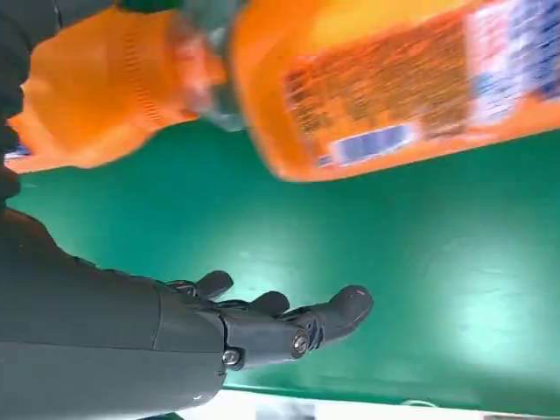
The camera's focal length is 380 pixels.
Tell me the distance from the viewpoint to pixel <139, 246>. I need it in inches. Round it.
Around 13 inches.

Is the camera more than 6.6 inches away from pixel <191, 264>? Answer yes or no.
yes

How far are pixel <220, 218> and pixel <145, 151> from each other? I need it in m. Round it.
About 0.08 meters.

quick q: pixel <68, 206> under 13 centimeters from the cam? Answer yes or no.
no

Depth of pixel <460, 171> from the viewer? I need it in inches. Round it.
Roughly 10 inches from the viewpoint.

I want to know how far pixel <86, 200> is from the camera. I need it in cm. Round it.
Its depth is about 29 centimeters.

